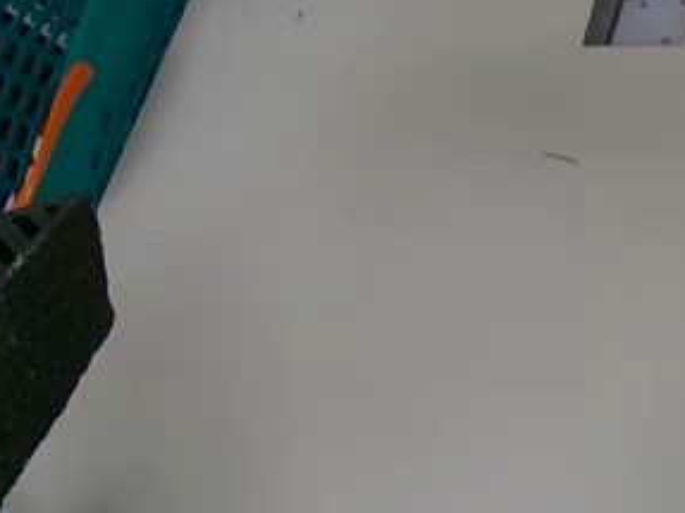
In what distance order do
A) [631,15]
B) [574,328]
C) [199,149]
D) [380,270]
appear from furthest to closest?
[199,149], [380,270], [631,15], [574,328]

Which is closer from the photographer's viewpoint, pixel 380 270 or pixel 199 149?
pixel 380 270

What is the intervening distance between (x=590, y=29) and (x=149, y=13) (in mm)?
377

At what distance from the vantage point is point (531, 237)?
0.49m

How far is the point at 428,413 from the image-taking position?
19.29 inches

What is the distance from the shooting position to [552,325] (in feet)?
1.52

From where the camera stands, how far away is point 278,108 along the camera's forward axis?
651 mm

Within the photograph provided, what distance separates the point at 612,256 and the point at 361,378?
6.12 inches

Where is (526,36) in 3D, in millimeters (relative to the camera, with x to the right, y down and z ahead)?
(108, -129, 540)

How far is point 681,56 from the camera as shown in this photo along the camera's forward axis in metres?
0.47

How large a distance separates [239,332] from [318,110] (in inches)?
6.05

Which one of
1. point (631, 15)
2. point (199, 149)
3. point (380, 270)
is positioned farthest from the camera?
point (199, 149)

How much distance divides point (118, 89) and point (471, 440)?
0.41 m

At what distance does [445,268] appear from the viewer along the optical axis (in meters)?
0.52

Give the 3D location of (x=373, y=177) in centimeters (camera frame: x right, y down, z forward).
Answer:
(2.0, -4.8, 57.3)

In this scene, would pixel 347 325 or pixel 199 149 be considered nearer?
pixel 347 325

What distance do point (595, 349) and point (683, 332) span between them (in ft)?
0.14

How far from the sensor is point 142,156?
0.72 metres

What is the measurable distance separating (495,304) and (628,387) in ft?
0.29

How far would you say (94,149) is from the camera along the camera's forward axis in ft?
2.39

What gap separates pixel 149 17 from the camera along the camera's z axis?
74.9 centimetres

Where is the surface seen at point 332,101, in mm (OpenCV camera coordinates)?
(-5, -102, 620)
